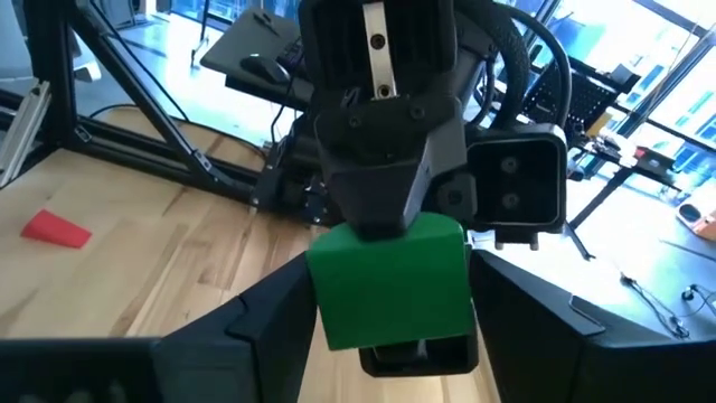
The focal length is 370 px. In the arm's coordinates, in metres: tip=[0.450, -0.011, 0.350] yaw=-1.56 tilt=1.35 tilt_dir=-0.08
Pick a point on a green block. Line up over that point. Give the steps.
Green block: pixel (392, 286)
Going straight down, the gripper lands at: (399, 264)
Offset right in the picture ≈ -0.006 m
Offset up in the picture ≈ -0.017 m
Picture right, in the arm's axes = (cos(yaw), sin(yaw)) = (cos(-1.56), sin(-1.56)) = (0.011, -1.000)
Picture up, in the arm's axes = (-sin(yaw), cos(yaw)) = (1.000, 0.011)
Move = offset right · picture right + offset up · picture up = -0.006 · (0.011, -1.000) + (-0.017) · (1.000, 0.011) = (-0.017, 0.006) m
Target = tip + move = (0.450, -0.011) + (-0.017, 0.006) = (0.433, -0.005) m
Distance to move = √((-0.017)² + 0.006²) = 0.018 m
Already lined up (within 0.02 m)? 0.018 < 0.02, so yes
